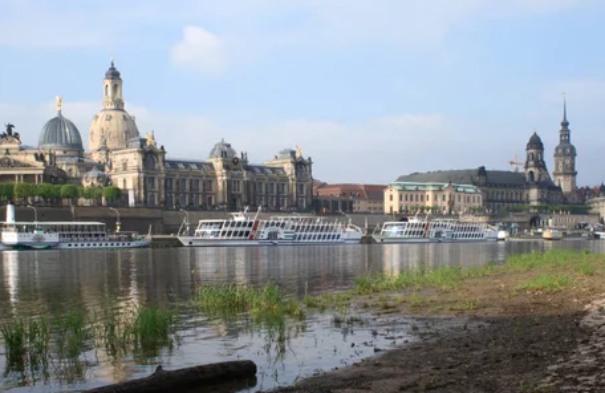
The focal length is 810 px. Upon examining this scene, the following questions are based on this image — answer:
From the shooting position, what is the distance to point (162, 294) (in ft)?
113

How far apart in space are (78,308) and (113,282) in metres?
14.0

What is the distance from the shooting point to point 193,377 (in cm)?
1471

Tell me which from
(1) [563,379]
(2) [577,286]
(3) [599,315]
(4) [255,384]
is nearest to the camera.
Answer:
(1) [563,379]

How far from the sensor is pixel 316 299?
29335 mm

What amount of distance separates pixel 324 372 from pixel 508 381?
14.0ft

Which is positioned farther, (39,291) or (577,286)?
(39,291)

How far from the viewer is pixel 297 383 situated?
15130 millimetres

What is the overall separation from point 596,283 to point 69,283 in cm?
2585

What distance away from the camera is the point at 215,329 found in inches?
883

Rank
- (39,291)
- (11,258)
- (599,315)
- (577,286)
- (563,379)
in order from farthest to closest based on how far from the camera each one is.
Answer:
1. (11,258)
2. (39,291)
3. (577,286)
4. (599,315)
5. (563,379)

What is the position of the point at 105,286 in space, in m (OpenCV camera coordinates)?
(-9.44, 4.29, 39.09)

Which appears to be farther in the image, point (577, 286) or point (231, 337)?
point (577, 286)

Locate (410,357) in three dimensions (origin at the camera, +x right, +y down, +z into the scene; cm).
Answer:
(216, 322, 1625)

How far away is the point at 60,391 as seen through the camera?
15.6 meters

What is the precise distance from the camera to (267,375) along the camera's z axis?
1617cm

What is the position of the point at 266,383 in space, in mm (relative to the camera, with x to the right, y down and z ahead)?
(-689, 3527, 15422)

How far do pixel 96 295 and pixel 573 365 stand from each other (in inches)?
967

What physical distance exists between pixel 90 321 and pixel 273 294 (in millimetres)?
5936

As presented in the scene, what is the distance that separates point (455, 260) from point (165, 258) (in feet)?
80.6

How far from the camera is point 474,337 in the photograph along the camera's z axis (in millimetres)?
18004

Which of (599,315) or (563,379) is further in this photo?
(599,315)

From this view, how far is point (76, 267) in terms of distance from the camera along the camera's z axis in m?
55.5
